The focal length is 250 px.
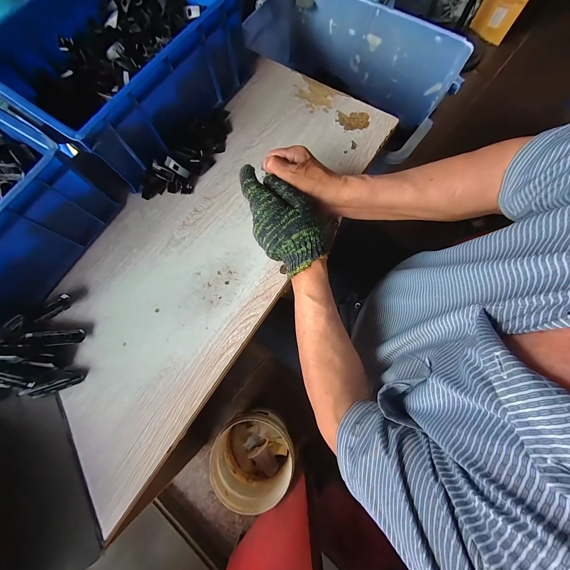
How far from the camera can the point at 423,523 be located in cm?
18.7

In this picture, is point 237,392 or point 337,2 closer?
point 337,2

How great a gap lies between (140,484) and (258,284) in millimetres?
302

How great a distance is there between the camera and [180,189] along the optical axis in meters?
0.420

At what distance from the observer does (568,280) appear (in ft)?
0.578

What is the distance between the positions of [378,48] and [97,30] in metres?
0.646

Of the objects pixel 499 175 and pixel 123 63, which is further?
pixel 123 63

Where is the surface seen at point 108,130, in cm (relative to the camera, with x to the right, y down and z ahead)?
(-23.4, -20.5, 32.6)

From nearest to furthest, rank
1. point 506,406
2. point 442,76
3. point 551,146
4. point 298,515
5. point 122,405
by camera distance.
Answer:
point 506,406 < point 551,146 < point 122,405 < point 442,76 < point 298,515

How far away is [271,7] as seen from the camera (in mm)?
626

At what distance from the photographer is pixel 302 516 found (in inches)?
33.53

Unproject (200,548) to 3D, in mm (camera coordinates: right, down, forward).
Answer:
(-298, 925, 864)

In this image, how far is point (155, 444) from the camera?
1.080ft

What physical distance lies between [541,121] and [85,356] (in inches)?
91.67

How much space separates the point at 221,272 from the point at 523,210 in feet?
1.269

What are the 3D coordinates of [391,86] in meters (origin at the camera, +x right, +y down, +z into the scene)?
(0.307, -0.573, 0.711)

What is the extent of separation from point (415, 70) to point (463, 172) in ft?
1.843

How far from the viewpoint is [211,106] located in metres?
0.449

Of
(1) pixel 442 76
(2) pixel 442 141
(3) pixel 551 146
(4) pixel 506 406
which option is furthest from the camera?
(2) pixel 442 141

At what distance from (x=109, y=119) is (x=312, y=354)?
0.403 m

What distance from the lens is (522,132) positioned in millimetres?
1507

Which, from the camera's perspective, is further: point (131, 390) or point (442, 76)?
point (442, 76)

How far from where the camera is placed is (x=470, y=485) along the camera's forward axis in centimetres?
16.9
